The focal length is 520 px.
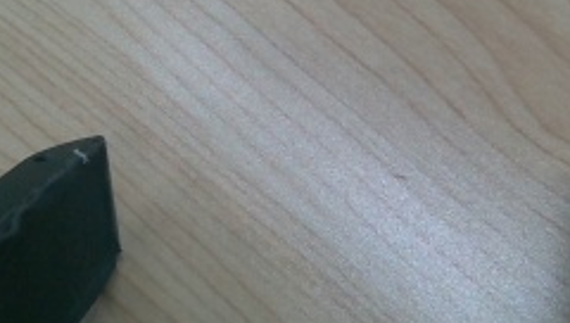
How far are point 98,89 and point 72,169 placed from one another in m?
0.04

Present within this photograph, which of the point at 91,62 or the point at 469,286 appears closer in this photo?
the point at 469,286

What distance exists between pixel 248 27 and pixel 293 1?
0.042 ft

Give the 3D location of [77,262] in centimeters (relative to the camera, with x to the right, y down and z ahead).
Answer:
(-3.0, 1.4, 7.7)

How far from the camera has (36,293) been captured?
6.9 cm

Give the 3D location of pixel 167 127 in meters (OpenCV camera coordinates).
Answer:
(-0.025, -0.007, 0.111)

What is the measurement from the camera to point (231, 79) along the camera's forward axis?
114 millimetres

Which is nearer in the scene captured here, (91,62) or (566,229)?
(566,229)

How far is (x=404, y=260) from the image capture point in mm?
97

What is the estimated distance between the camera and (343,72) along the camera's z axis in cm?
11.3

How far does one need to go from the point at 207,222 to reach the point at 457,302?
4.9 centimetres

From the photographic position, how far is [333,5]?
12.0 centimetres

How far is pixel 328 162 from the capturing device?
105 millimetres

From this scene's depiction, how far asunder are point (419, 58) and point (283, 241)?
0.05 meters

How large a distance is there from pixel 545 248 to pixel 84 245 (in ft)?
0.26

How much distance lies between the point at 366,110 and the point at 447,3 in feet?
0.12

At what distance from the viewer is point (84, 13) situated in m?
0.12

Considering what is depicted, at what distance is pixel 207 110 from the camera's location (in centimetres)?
11.2

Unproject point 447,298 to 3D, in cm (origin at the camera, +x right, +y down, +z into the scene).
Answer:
(3.0, 2.5, 9.4)

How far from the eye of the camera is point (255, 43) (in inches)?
4.61
